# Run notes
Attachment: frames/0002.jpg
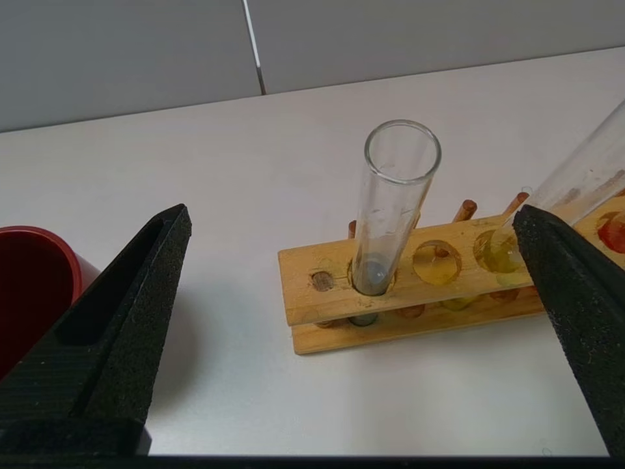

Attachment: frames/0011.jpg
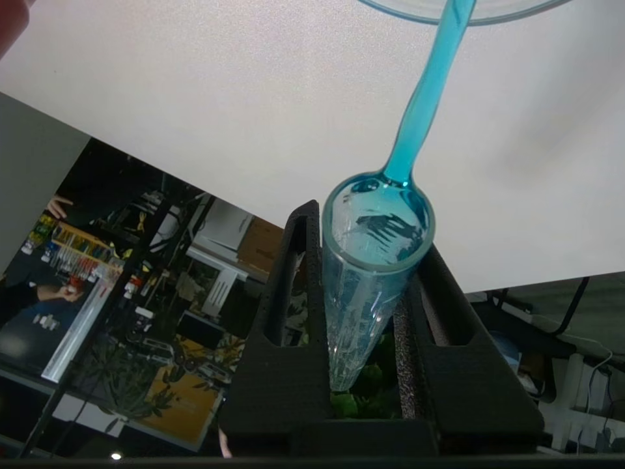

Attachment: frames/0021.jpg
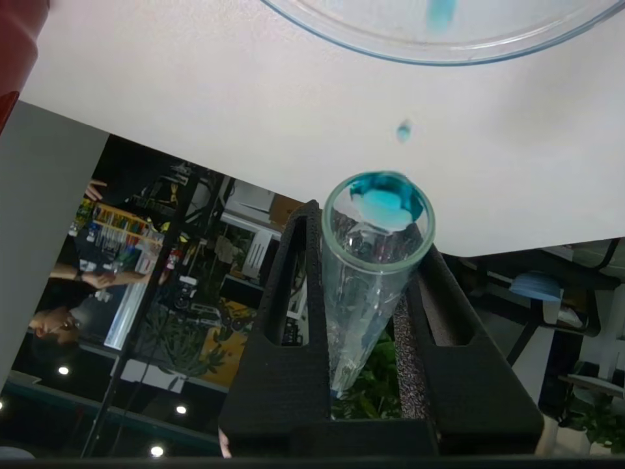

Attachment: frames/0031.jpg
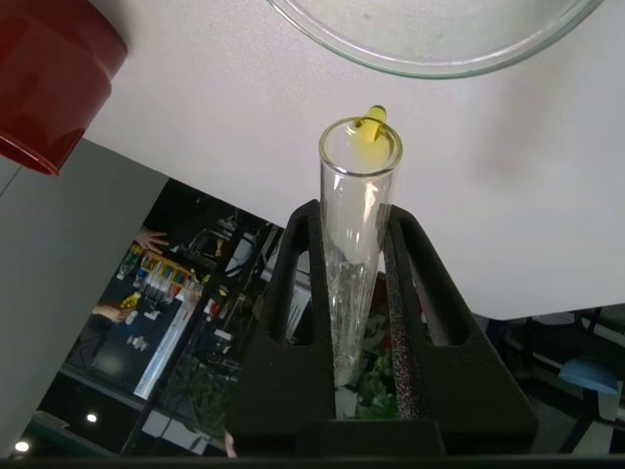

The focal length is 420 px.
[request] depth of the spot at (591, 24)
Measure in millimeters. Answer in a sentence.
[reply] The distance from the camera to the spot at (591, 24) is 125 millimetres.
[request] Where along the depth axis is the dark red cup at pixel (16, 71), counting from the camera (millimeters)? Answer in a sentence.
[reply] The camera is separated from the dark red cup at pixel (16, 71) by 211 millimetres.
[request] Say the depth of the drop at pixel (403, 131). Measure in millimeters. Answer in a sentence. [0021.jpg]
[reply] The depth at the drop at pixel (403, 131) is 234 millimetres.
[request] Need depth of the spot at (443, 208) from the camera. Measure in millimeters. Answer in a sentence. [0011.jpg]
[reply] The spot at (443, 208) appears at a camera distance of 278 millimetres.
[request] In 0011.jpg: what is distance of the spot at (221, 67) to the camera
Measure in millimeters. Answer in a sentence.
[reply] Looking through the camera, the spot at (221, 67) is about 238 millimetres away.
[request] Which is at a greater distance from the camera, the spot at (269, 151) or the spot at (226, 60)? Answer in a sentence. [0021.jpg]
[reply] Between the spot at (269, 151) and the spot at (226, 60), the object deeper in the scene is the spot at (269, 151).
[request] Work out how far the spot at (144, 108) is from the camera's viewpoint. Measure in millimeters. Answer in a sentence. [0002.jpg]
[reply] The spot at (144, 108) sits 359 millimetres from the camera.
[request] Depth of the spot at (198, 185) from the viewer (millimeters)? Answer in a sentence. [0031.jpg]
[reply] The depth at the spot at (198, 185) is 499 millimetres.
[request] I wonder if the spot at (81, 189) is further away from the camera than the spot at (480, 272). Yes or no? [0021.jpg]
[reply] No.
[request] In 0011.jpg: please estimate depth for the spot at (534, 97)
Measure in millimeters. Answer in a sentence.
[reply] The camera is separated from the spot at (534, 97) by 164 millimetres.
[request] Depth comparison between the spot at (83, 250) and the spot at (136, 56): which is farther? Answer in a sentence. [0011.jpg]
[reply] Out of the spot at (83, 250) and the spot at (136, 56), the one further from the camera is the spot at (83, 250).
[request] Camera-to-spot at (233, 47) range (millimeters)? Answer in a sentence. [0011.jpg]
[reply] By my estimate, the spot at (233, 47) is 217 millimetres from the camera.
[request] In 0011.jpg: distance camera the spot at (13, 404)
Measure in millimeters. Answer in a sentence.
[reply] The image puts the spot at (13, 404) at a depth of 3405 millimetres.
